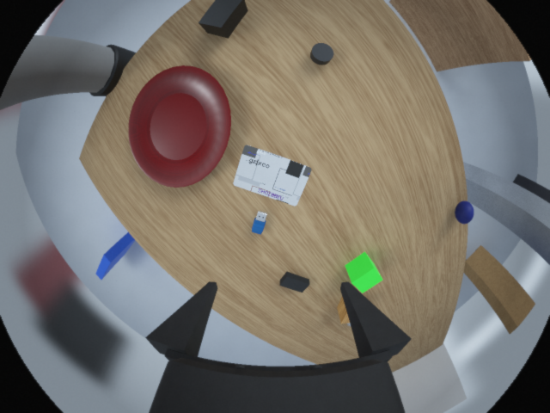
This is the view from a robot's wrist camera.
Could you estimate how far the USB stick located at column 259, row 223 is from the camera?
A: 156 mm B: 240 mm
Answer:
B
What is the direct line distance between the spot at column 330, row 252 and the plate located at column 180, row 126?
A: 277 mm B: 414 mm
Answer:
A
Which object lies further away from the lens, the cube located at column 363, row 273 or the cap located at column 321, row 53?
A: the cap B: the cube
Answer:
B
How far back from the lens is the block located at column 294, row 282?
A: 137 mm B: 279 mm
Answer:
B
